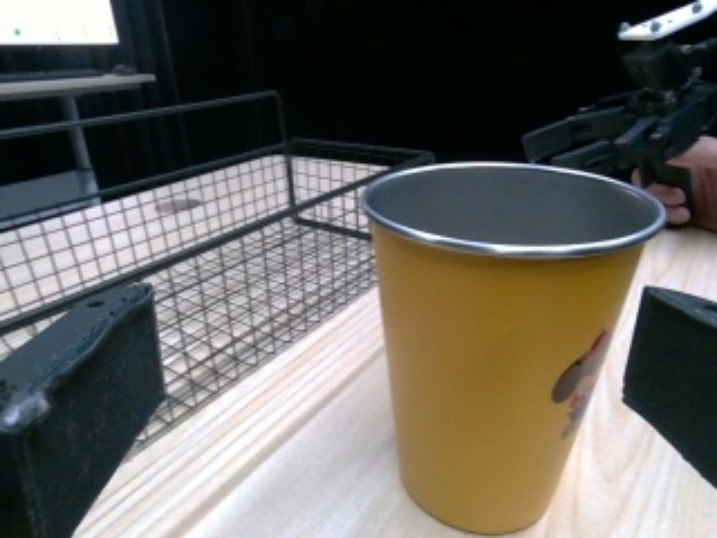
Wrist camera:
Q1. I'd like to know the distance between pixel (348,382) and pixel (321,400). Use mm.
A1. 18 mm.

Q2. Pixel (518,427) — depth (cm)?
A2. 13.9 cm.

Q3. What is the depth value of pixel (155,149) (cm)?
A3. 246.5 cm.

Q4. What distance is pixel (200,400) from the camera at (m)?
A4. 0.236 m.

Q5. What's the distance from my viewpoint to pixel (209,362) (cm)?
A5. 26.3 cm.

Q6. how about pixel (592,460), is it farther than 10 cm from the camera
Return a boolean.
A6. True

